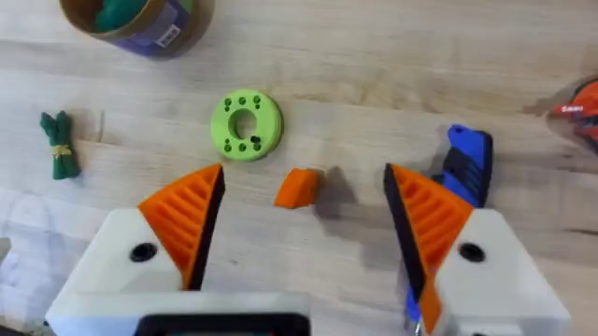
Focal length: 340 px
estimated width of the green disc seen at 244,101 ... 9 centimetres
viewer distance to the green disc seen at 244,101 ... 43 centimetres
